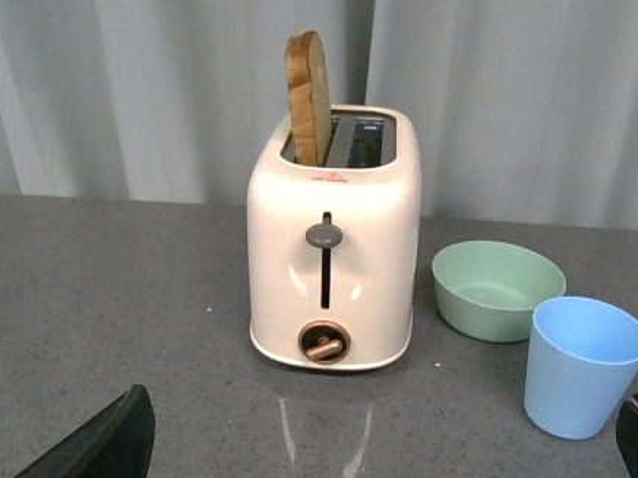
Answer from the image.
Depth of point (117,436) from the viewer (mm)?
83 mm, roughly.
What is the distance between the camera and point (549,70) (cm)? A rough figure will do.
It's about 65 cm away.
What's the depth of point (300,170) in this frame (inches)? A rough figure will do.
16 in, roughly.
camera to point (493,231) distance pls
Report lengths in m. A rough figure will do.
Somewhere near 0.73 m.
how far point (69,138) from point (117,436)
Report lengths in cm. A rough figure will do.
Approximately 76 cm.
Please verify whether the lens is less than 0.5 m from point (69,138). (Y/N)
N
